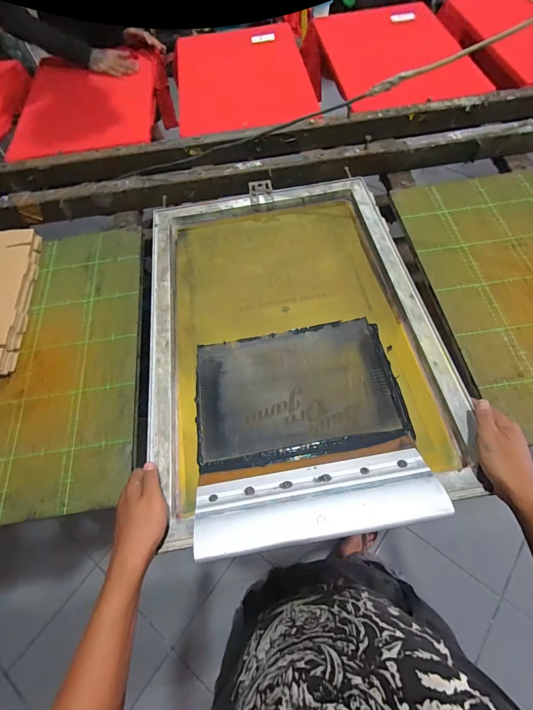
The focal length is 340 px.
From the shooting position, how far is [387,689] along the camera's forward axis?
25.3 cm

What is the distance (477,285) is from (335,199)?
34.6 centimetres

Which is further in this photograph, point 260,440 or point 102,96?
point 102,96

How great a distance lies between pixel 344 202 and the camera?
2.497 ft

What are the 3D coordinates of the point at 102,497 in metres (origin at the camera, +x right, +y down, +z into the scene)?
(-0.251, 0.217, 0.525)

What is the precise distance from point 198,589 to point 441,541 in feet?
2.879

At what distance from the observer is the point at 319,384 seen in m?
0.551

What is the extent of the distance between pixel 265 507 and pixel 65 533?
147.1cm

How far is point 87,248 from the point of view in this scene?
0.769 metres

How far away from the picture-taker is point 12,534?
1.405 metres

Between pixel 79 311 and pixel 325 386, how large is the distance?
20.25 inches

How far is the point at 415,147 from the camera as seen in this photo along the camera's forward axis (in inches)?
31.90

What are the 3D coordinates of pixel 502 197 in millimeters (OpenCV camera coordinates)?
(527, -352, 765)

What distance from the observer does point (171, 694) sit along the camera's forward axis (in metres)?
1.070

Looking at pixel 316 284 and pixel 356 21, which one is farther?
pixel 356 21

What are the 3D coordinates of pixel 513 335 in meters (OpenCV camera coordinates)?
(0.441, -0.035, 0.613)

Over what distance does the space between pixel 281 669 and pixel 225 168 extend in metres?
0.885

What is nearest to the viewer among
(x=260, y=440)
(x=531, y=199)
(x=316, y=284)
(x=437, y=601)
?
(x=260, y=440)

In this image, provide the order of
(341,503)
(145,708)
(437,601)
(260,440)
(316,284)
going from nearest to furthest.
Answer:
(341,503) → (260,440) → (316,284) → (145,708) → (437,601)

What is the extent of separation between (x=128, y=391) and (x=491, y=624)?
1.351m

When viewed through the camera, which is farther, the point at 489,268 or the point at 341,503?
the point at 489,268

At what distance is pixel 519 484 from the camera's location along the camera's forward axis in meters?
0.387

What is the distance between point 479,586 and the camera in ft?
3.750
